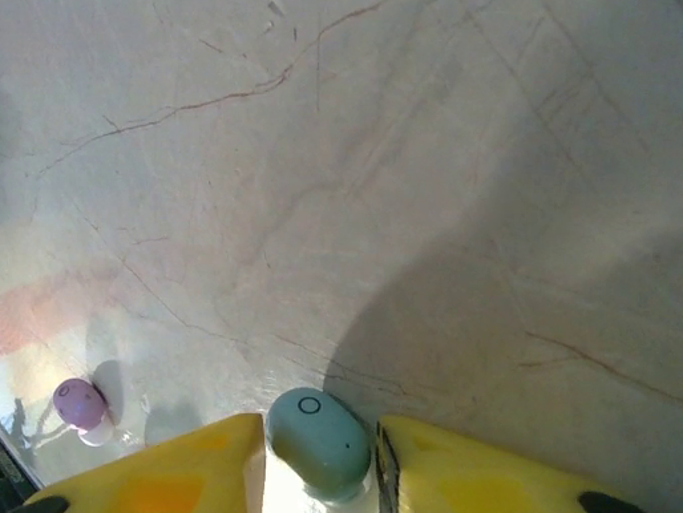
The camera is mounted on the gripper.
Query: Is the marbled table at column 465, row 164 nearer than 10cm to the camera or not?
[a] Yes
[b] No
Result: [a] Yes
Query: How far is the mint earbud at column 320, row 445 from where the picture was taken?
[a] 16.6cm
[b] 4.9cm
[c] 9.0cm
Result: [c] 9.0cm
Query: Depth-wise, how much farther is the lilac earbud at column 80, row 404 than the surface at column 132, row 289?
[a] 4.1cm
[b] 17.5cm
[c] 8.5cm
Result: [a] 4.1cm
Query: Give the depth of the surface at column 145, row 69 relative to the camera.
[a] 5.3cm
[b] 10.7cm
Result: [b] 10.7cm
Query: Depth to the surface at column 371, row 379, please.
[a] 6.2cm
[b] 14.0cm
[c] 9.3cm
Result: [c] 9.3cm
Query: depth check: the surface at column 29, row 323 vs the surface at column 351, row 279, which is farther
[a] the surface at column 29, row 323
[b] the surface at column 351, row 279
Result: [a] the surface at column 29, row 323
